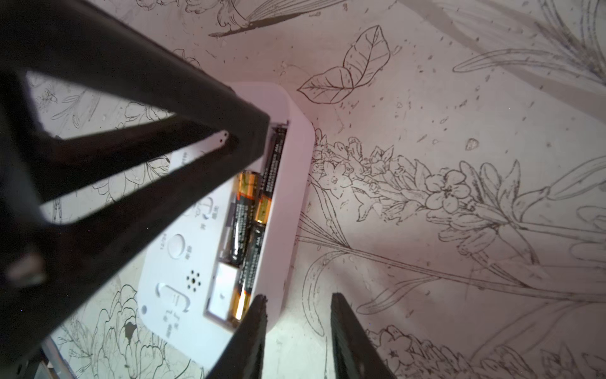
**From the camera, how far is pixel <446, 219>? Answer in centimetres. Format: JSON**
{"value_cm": 11.4}

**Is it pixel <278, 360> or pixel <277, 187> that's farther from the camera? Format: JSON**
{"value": "pixel <278, 360>"}

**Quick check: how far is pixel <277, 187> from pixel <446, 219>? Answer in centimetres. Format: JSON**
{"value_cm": 9.1}

